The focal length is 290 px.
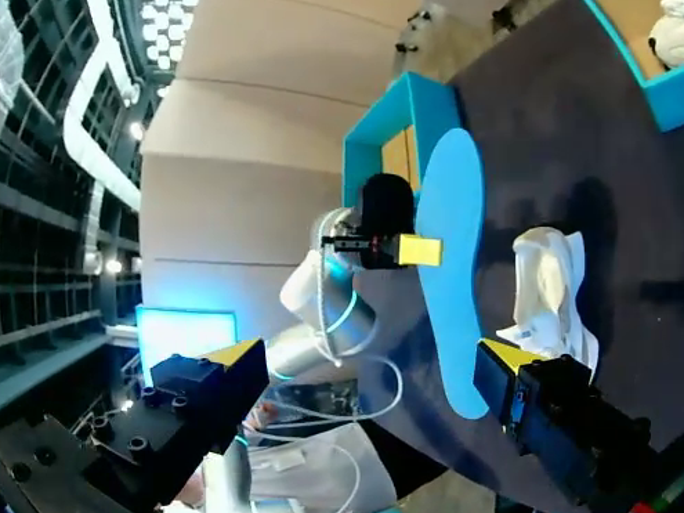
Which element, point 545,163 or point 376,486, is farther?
point 376,486

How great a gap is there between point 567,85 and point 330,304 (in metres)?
0.56

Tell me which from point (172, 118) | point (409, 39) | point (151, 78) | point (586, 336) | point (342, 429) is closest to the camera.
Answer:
point (586, 336)

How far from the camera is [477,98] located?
522 mm

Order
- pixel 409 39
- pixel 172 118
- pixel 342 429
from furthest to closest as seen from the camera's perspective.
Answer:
pixel 409 39
pixel 172 118
pixel 342 429

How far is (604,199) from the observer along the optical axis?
0.29m

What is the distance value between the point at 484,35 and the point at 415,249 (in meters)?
1.89

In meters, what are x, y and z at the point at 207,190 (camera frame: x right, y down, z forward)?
(-0.841, -0.395, 1.643)

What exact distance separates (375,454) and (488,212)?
891 millimetres

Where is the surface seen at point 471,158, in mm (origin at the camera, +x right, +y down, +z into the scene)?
(104, -79, 209)

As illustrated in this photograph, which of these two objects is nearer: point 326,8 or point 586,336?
point 586,336

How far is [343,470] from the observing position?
79.4 cm

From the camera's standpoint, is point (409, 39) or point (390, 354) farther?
point (409, 39)

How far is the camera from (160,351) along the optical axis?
4.791 feet

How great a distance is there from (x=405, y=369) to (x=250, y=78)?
7.102ft

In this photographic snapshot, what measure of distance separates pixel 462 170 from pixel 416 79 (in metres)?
0.46

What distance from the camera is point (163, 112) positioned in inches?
58.97

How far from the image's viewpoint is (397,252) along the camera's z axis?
26.5cm

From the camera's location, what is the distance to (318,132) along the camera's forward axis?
1.97 meters

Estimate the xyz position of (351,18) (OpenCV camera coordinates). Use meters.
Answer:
(0.023, -1.961, 1.825)

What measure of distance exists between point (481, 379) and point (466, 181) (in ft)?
0.53

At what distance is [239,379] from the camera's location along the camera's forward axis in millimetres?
92

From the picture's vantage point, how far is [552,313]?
27.4cm
